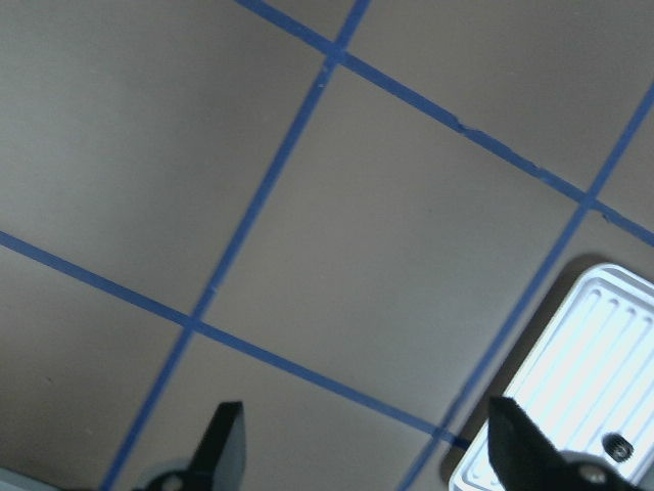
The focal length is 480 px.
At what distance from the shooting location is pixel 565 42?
365 mm

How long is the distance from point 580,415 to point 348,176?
30.9 cm

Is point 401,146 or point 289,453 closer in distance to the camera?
point 401,146

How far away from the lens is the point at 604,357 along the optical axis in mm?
426

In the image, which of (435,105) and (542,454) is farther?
(435,105)

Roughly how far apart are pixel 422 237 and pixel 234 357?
0.609ft

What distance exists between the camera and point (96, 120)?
0.350m

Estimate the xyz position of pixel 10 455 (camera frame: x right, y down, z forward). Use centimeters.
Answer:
(-27.2, 17.9, 40.2)

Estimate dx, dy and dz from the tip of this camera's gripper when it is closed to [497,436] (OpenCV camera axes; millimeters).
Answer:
(38, -1, -19)

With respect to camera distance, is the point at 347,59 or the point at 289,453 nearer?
the point at 347,59

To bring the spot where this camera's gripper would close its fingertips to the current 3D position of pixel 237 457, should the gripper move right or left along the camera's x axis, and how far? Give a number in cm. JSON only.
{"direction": "left", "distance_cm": 3.8}

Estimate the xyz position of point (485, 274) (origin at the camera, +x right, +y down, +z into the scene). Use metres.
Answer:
(0.132, 0.025, 0.402)

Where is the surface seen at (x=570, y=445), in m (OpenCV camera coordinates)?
(0.226, 0.187, 0.443)

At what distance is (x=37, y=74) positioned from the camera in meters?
0.341

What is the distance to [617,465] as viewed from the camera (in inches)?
17.80

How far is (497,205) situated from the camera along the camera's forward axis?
0.389 m

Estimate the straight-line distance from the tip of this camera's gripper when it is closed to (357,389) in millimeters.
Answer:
264

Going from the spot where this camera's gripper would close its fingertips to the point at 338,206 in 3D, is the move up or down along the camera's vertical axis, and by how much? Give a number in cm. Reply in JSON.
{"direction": "up", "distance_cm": 8.9}

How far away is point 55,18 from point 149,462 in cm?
36.0

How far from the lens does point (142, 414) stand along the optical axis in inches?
15.87

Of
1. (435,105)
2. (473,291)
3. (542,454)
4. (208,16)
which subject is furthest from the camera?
(473,291)

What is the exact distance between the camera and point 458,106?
0.370m

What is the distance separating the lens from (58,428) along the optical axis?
0.400 meters

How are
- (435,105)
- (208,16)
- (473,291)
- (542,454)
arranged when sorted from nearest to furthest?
(542,454) < (208,16) < (435,105) < (473,291)

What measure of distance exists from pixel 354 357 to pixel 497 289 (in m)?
0.135

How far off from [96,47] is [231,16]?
9.9 cm

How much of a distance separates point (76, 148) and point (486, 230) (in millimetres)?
327
